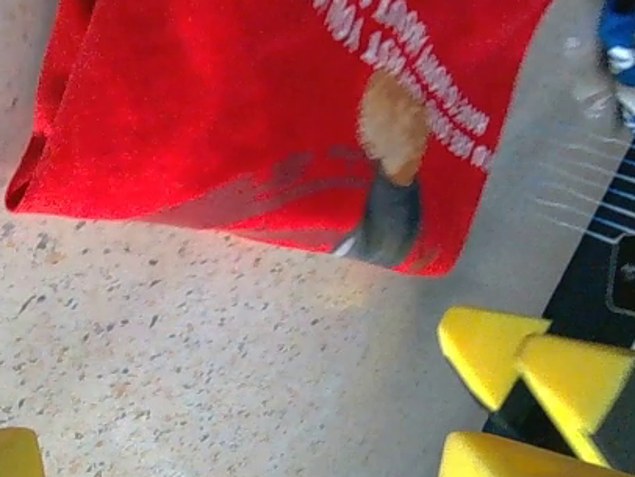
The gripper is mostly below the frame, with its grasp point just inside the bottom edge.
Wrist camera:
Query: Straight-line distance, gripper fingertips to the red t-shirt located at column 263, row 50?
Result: 0.091 m
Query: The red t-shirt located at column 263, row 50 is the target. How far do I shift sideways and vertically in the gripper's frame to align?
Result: 0.005 m right, 0.047 m up
